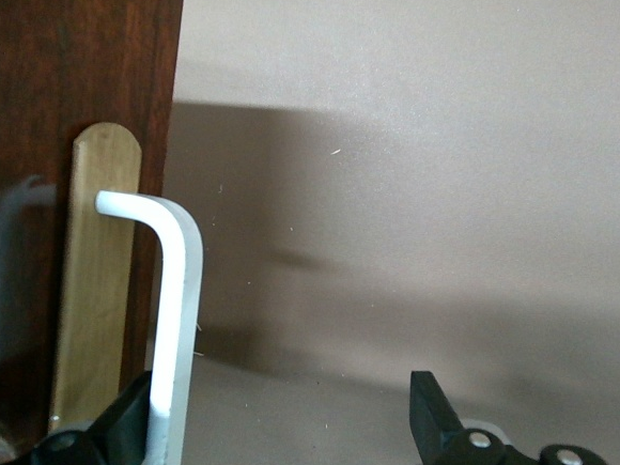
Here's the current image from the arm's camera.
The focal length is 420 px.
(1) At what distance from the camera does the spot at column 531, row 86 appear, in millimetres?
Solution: around 228 millimetres
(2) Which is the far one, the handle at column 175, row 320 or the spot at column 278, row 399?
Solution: the spot at column 278, row 399
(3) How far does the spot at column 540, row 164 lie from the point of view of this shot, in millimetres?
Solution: around 228 millimetres
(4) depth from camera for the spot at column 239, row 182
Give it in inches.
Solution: around 10.8 inches
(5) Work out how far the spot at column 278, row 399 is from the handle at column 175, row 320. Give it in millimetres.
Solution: around 174 millimetres
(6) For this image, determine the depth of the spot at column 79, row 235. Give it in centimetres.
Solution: around 13.6 centimetres
